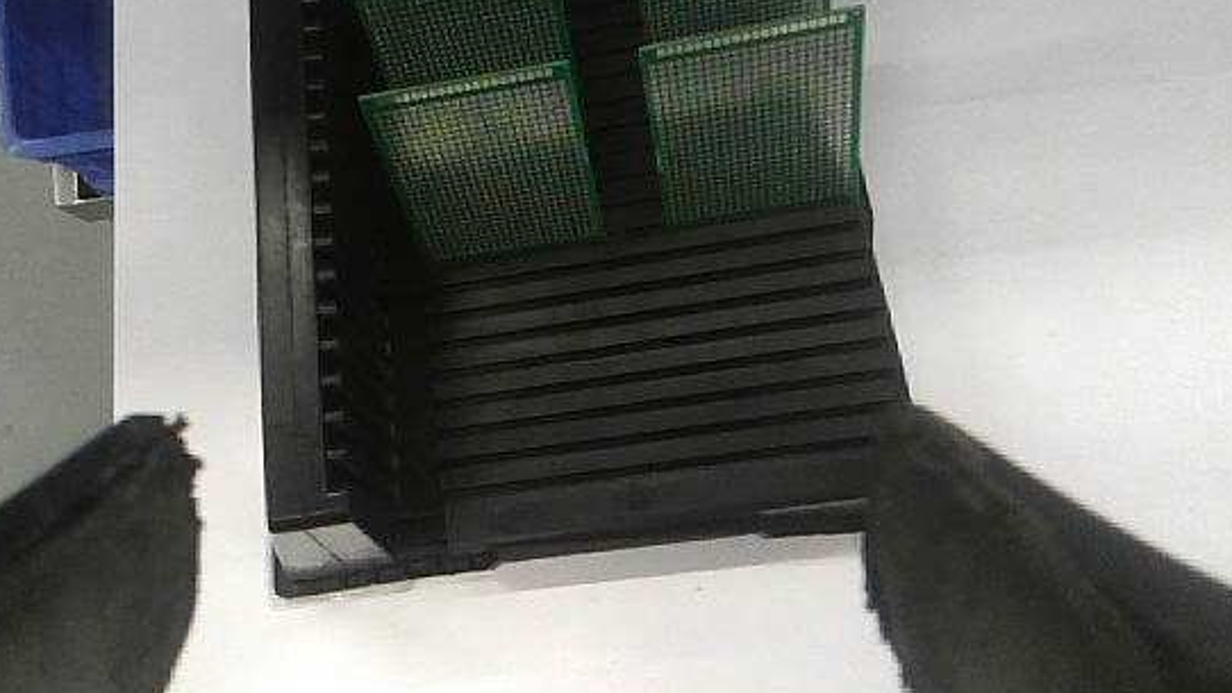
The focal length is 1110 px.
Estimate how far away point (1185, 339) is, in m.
0.36
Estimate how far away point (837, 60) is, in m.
0.30
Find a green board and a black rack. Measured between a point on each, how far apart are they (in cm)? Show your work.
Green board: pixel (751, 107), depth ≈ 31.6 cm
Black rack: pixel (655, 382), depth ≈ 34.0 cm
Difference across the image ≈ 8.5 cm
Depth difference = 34.0 − 31.6 = 2.4 cm
Distance = √(difference across the image² + depth difference²) = √(8.5² + 2.4²) = 8.8 cm
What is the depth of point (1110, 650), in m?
0.07
